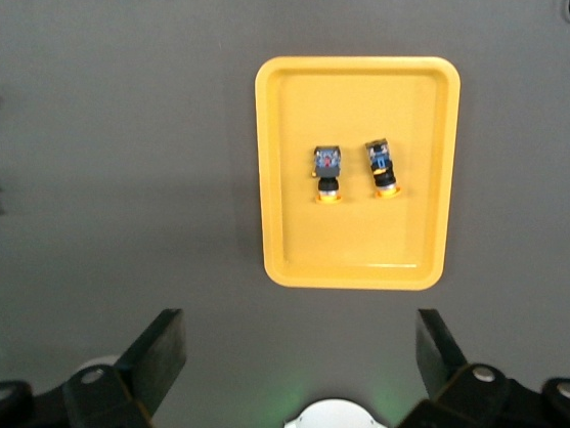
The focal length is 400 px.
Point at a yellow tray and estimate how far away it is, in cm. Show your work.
Position in the image: (364, 241)
Opposite edges: (357, 57), (357, 288)
Size in the image = 288 − 57 = 231 px
Physical size ≈ 33.6 cm
Distance = focal length × physical size ÷ size in the image = 400 × 33.6 ÷ 231 = 58.2 cm
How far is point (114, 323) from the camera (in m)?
0.686
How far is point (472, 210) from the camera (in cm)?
58.2
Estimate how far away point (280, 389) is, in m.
0.703
